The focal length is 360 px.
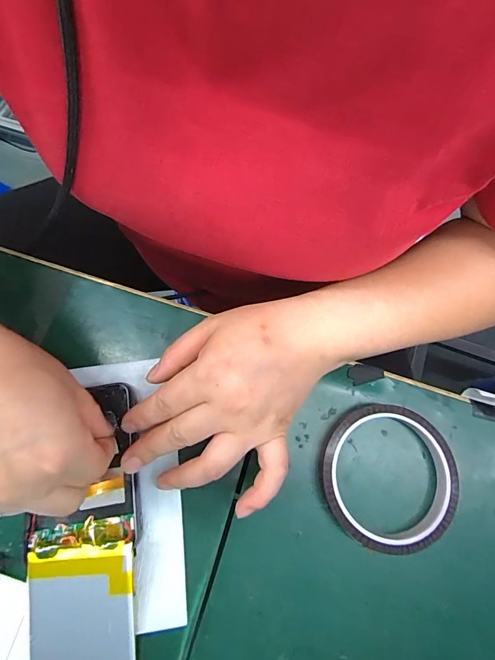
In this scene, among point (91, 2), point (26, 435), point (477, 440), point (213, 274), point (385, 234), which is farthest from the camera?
point (213, 274)

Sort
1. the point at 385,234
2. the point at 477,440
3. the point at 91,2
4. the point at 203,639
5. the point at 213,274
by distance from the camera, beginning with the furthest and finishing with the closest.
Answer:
the point at 213,274 > the point at 477,440 > the point at 203,639 > the point at 385,234 > the point at 91,2

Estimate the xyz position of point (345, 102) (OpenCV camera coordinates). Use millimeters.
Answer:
(43, -100, 152)

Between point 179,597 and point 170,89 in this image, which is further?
point 179,597

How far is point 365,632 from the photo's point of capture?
25.0cm

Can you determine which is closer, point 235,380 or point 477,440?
point 235,380

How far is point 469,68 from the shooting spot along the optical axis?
0.13m

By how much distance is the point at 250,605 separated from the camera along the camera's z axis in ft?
0.81

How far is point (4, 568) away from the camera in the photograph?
251 millimetres

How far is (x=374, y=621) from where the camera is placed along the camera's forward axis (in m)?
0.25

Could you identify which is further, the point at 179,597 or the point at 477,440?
the point at 477,440

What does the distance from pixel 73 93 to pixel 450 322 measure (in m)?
0.27

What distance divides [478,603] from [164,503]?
0.22m

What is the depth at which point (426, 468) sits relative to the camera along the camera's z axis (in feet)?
0.89

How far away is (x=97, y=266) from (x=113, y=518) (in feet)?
1.17

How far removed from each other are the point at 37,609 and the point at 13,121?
53.66 inches

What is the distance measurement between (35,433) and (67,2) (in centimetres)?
18.7

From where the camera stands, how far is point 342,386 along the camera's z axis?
0.916 ft

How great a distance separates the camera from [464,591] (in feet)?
0.84

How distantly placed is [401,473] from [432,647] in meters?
0.10

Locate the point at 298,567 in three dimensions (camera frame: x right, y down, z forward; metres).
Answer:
(0.035, 0.160, 0.256)

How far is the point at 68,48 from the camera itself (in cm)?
15.7

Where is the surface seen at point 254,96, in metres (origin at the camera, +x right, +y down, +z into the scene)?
(0.003, -0.109, 0.162)
